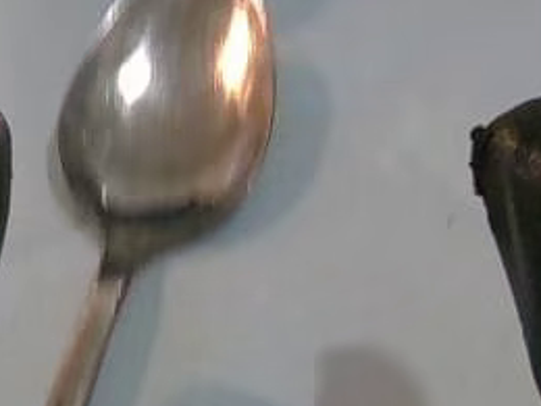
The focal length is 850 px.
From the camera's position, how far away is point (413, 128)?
17.8 centimetres

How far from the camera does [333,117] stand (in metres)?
0.177

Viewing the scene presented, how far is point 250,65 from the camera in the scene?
0.520ft

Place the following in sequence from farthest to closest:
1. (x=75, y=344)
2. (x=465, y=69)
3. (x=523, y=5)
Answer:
(x=523, y=5) → (x=465, y=69) → (x=75, y=344)

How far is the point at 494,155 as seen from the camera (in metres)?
0.101

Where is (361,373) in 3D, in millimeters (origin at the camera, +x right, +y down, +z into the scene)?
(14, 26, 138)

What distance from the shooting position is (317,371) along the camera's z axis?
0.137 metres

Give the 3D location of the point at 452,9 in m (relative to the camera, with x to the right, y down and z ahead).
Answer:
(0.046, -0.049, 0.212)

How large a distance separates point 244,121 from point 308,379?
0.152ft

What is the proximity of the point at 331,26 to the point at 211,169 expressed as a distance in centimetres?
7.1

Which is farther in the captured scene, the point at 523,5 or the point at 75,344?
the point at 523,5

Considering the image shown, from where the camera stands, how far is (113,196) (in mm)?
143

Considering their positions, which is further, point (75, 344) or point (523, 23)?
point (523, 23)

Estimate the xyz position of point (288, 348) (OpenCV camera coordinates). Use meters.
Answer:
(0.002, 0.023, 0.139)

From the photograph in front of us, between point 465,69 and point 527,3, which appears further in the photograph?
point 527,3

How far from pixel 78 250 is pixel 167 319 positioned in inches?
0.82

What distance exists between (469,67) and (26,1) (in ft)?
0.350

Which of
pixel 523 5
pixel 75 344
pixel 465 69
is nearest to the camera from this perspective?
pixel 75 344

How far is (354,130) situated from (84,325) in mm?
71

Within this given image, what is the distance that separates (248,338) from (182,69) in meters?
0.050

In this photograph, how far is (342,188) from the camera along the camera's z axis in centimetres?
16.4

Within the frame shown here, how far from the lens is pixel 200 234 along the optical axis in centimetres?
15.0

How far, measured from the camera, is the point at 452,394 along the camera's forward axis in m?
0.138
